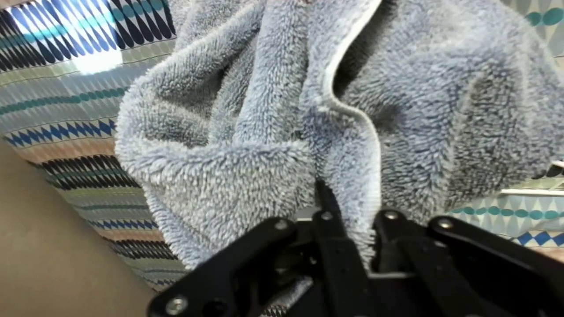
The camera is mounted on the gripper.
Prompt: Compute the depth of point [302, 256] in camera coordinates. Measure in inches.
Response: 4.8 inches from the camera.

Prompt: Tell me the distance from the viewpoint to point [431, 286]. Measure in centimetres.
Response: Roughly 8.2 centimetres from the viewpoint.

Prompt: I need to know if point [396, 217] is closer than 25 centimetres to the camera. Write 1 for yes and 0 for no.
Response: 1

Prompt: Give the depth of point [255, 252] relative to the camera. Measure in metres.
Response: Looks like 0.104 metres.

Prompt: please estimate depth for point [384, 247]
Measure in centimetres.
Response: Looks like 11.3 centimetres.

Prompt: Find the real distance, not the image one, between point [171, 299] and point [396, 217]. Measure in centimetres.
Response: The distance is about 8.6 centimetres.

